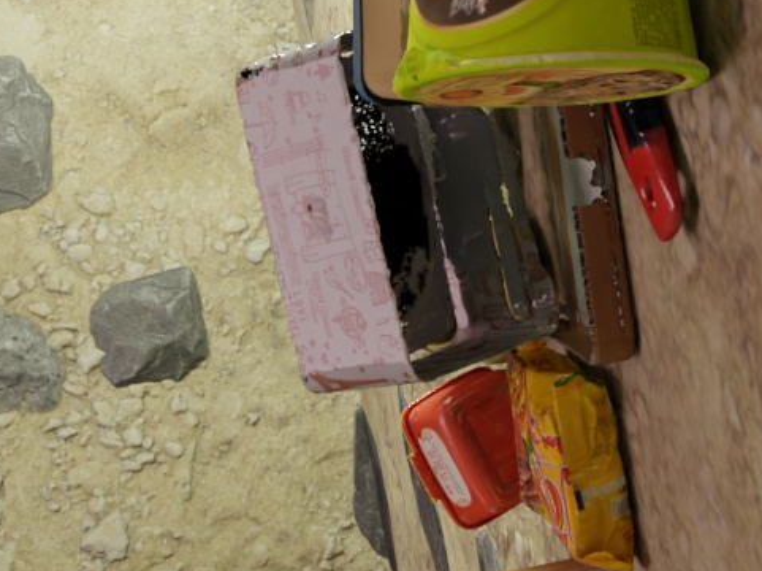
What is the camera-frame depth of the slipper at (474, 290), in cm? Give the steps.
Edges: (491, 220), (490, 359)
Actual size across the line of sight ≈ 8.8 cm
Apparent size = √((491 − 490)² + (359 − 220)²) = 139 px
Focal length ≈ 1450 px
Distance = focal length × actual size ÷ apparent size = 1450 × 8.8 ÷ 139 = 91.8 cm
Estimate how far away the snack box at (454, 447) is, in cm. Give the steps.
Edges: (466, 370), (466, 529)
Actual size across the line of sight ≈ 9.9 cm
Apparent size = 529 − 370 = 159 px
Distance = focal length × actual size ÷ apparent size = 1450 × 9.9 ÷ 159 = 90.3 cm
